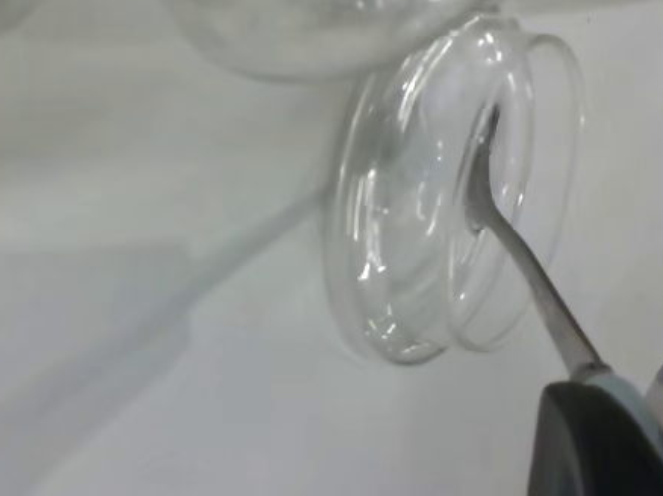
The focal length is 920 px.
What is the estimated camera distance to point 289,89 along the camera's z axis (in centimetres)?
17.8

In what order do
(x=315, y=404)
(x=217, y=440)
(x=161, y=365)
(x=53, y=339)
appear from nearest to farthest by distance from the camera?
(x=53, y=339)
(x=161, y=365)
(x=217, y=440)
(x=315, y=404)

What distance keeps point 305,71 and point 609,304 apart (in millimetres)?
268

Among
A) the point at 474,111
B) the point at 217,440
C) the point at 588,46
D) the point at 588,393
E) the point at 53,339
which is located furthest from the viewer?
the point at 588,46

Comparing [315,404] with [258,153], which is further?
[315,404]

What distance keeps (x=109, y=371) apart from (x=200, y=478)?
41 millimetres

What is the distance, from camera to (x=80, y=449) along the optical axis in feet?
0.503

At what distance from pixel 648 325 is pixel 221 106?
0.370 metres

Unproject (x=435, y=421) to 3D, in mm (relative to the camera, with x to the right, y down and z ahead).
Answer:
(31, 52, 280)

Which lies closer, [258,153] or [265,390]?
[258,153]

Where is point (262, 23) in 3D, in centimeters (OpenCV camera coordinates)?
(-1.2, -4.0, 16.6)

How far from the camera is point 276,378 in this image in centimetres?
19.9

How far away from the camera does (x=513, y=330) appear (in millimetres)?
319

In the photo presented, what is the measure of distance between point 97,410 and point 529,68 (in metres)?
0.173

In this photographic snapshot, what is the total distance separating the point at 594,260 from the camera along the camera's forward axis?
377 millimetres

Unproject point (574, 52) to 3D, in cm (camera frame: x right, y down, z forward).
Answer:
(7.7, -6.3, 30.2)

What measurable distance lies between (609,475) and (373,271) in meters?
0.124

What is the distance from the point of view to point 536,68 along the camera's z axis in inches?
10.98

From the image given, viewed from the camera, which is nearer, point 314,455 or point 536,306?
point 314,455

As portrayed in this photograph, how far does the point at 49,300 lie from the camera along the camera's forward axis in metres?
0.139

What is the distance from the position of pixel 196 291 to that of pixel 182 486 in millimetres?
40

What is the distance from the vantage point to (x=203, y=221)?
16.5 centimetres

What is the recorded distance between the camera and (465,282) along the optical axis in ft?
0.892
